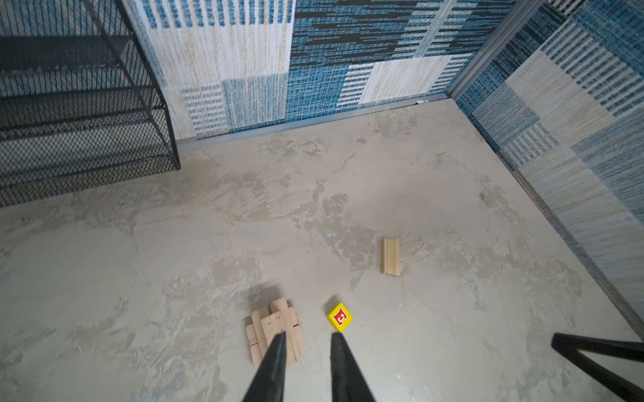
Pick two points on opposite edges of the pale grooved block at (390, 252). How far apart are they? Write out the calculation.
Actual size: about 6.1 cm
Opposite edges: (390, 239), (390, 274)
Size in the image = 274 - 239 = 35 px
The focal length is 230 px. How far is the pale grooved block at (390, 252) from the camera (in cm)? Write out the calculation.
Depth = focal length * actual size / size in the image = 230 * 6.1 / 35 = 40.1 cm
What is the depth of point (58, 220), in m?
0.353
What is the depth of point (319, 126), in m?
0.537
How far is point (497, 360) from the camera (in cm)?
38.7
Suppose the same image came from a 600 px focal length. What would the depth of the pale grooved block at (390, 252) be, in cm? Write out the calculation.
Depth = focal length * actual size / size in the image = 600 * 6.1 / 35 = 104.6 cm
